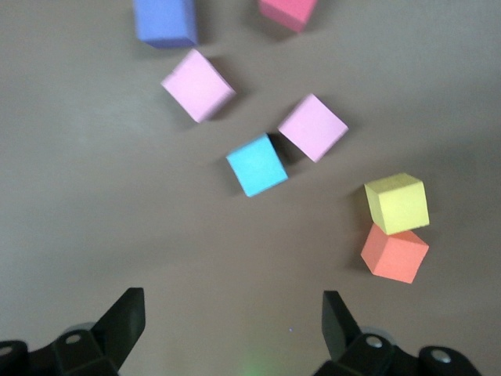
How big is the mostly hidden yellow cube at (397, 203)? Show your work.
Actual size ≈ 7.4 cm
Opposite edges: (370, 210), (425, 196)
Size in the image = √((425 - 370)² + (210 - 196)²) = 57 px
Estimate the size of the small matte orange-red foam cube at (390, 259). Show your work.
Actual size ≈ 6.9 cm
Opposite edges: (384, 276), (402, 231)
Size in the image = √((402 - 384)² + (276 - 231)²) = 48 px
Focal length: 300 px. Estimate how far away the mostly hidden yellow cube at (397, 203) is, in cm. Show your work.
Depth = focal length · actual size / size in the image = 300 · 7.4 / 57 = 38.9 cm
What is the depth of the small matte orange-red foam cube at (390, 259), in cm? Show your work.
Depth = focal length · actual size / size in the image = 300 · 6.9 / 48 = 43.1 cm
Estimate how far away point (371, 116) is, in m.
0.431
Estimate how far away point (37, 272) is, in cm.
51.7
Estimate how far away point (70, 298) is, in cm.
52.9
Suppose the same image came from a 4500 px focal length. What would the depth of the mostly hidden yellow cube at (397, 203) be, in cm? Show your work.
Depth = focal length · actual size / size in the image = 4500 · 7.4 / 57 = 584.2 cm
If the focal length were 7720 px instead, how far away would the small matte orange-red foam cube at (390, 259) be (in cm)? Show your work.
Depth = focal length · actual size / size in the image = 7720 · 6.9 / 48 = 1109.8 cm
